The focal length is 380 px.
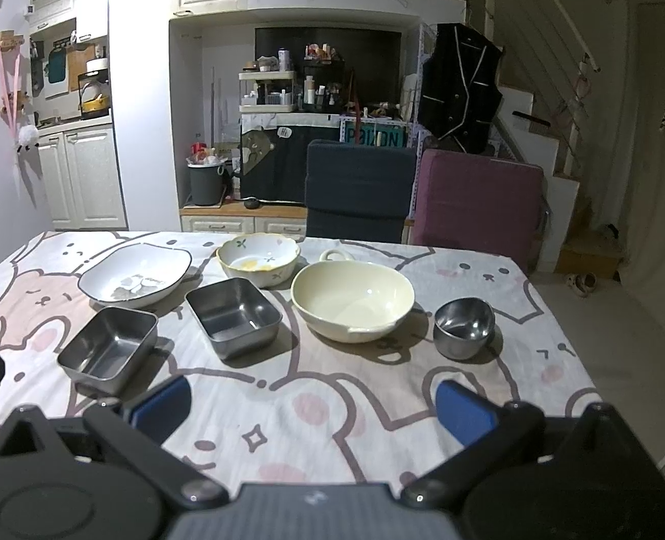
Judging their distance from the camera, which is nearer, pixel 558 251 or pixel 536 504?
pixel 536 504

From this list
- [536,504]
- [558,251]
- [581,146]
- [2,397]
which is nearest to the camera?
[536,504]

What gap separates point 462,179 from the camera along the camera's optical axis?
193.5 cm

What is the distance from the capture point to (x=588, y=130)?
2193 millimetres

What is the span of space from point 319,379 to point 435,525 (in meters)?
0.40

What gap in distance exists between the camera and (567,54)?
68.65 inches

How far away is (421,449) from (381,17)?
7.324ft

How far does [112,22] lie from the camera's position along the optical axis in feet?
5.55

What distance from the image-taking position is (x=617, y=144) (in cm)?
227.3

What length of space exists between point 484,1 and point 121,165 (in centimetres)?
247.8

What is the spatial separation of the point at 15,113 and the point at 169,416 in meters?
1.37

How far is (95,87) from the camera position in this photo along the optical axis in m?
2.16

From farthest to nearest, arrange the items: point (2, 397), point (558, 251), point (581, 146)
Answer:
1. point (558, 251)
2. point (581, 146)
3. point (2, 397)

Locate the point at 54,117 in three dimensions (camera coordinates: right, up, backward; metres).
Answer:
(-2.287, 1.330, -2.362)

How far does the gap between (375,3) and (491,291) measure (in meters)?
1.79

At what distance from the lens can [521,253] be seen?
2186mm

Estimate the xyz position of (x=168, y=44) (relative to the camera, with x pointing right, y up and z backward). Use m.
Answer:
(-0.943, 1.356, -1.812)

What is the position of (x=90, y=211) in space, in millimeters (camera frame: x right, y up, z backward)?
(-1774, 458, -2377)

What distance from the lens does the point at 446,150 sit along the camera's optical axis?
2.00 meters

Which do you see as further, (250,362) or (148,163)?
(148,163)

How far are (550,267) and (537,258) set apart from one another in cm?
14.8

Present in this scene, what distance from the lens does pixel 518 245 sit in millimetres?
2158
